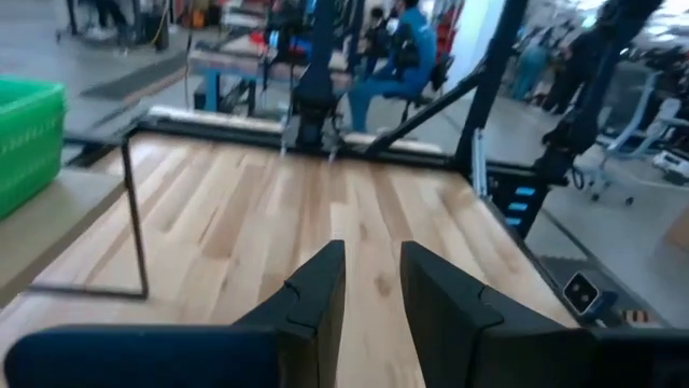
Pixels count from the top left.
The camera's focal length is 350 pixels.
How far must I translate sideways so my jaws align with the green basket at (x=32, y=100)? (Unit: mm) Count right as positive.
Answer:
-216
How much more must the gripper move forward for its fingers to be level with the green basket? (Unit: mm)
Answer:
136
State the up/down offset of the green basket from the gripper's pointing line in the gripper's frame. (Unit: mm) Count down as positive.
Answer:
-38
